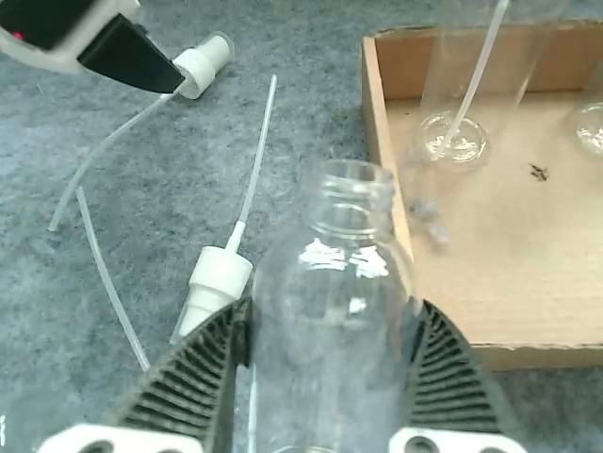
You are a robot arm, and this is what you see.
Does the camera see the spot at (315, 339) at a greater distance than the box wall at (377, 113)? Answer yes or no.
=> No.
I need to know which is nearer the camera, the spot at (344, 305) or the spot at (415, 147).
=> In this photo, of the spot at (344, 305) and the spot at (415, 147), the one closer to the camera is the spot at (344, 305).
What is the range offset of the spot at (425, 101) behind the spot at (307, 332)?
=> Subtracting the depth of the spot at (307, 332) from that of the spot at (425, 101) gives 12cm.
Depth to the spot at (200, 399), please.
=> In camera coordinates, the spot at (200, 399) has a depth of 9cm.
I need the actual distance from the spot at (315, 339) to the box wall at (377, 113), not the on-screen one.
=> distance from the spot at (315, 339) to the box wall at (377, 113) is roughly 11cm
